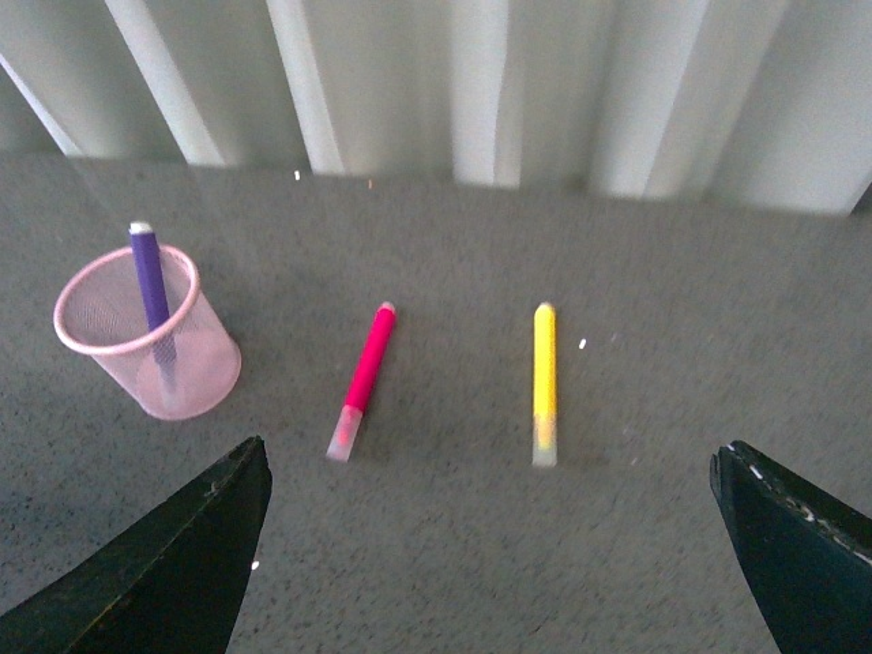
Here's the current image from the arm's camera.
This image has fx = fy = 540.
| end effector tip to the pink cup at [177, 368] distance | 30.6 centimeters. |
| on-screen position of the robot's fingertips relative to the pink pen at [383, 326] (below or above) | Below. |
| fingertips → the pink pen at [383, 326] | 32.3 centimeters. |
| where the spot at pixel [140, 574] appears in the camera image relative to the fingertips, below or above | Below. |
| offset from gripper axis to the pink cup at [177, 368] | Left: 17.7 centimeters and down: 12.5 centimeters. |
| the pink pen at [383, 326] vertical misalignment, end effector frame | Down: 13.5 centimeters. |
